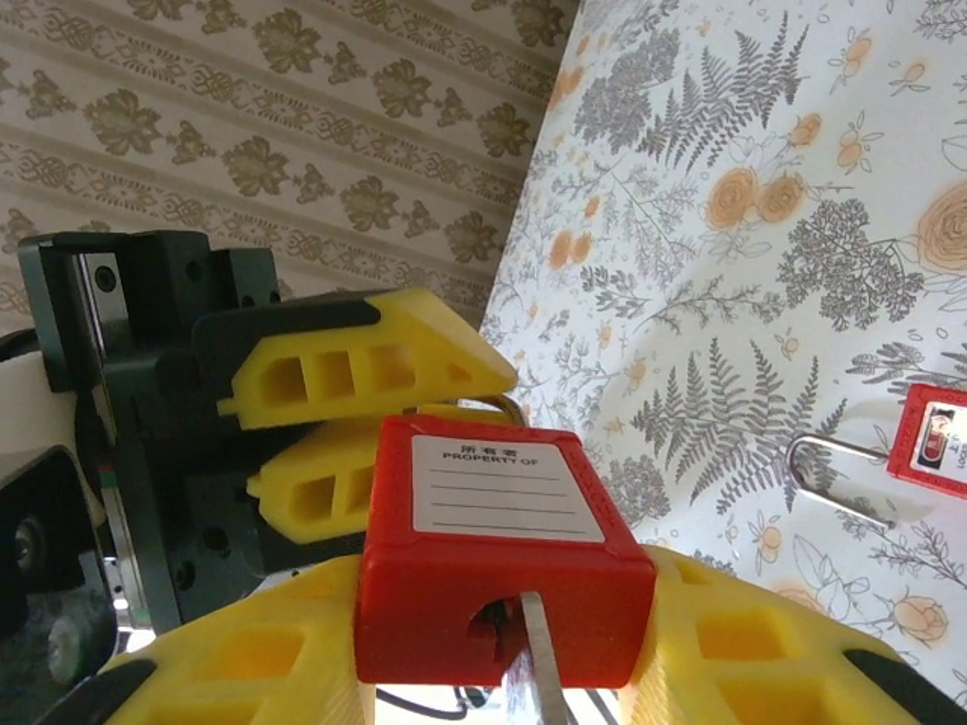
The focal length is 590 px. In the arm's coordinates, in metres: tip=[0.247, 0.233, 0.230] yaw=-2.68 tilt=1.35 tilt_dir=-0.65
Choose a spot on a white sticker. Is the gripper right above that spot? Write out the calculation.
White sticker: pixel (475, 487)
Going straight down, the gripper lands at: (495, 586)
Gap right in the image ~ 0.011 m (as if seen from straight overhead; perspective puts the point's pixel left of the landing spot)
Gap up in the image ~ 0.010 m
Image right, in the arm's axes = (cos(yaw), sin(yaw)) = (cos(-2.68), sin(-2.68)) = (-0.895, -0.445)
Image up, in the arm's axes = (-sin(yaw), cos(yaw)) = (0.445, -0.895)
Move = gap right * image right + gap up * image up = 0.011 * (-0.895, -0.445) + 0.010 * (0.445, -0.895) = (-0.005, -0.014) m
Target = tip + move = (0.247, 0.233) + (-0.005, -0.014) = (0.242, 0.219) m
Distance to move = sqrt((-0.005)**2 + (-0.014)**2) = 0.015 m
Lined up (within 0.02 m)? 0.015 < 0.02, so yes
